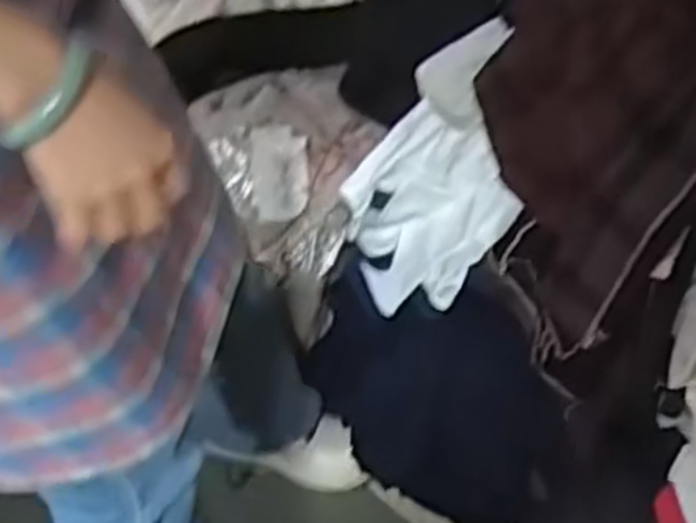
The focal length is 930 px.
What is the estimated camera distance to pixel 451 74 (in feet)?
2.892

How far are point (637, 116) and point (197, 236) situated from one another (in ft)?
1.141

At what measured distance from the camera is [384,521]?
42.04 inches

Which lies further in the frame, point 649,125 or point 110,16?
point 110,16

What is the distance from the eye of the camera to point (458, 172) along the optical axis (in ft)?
2.839

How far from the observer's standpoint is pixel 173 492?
0.726 m

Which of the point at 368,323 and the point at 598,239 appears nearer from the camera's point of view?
the point at 598,239

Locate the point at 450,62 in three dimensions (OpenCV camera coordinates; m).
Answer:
(0.098, -0.190, 0.883)

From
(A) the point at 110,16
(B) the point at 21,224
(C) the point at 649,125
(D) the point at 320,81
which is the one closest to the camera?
(B) the point at 21,224

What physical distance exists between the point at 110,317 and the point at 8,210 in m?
0.110

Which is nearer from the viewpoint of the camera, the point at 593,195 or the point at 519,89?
the point at 593,195

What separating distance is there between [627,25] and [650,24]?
1.8cm

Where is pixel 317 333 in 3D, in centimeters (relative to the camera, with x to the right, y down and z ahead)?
(-3.2, 8.0, 104.0)

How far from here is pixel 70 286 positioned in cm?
58.0

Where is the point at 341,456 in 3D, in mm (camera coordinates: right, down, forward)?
(-6, 224, 1077)

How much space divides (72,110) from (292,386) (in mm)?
593

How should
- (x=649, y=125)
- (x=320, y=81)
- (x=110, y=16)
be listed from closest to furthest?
(x=649, y=125) < (x=110, y=16) < (x=320, y=81)

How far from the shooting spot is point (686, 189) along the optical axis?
60.1 cm

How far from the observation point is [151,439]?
2.217 ft

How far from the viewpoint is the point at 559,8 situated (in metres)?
0.695

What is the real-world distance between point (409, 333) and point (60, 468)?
354 millimetres

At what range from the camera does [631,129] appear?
24.60 inches

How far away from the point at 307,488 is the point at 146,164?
660 mm
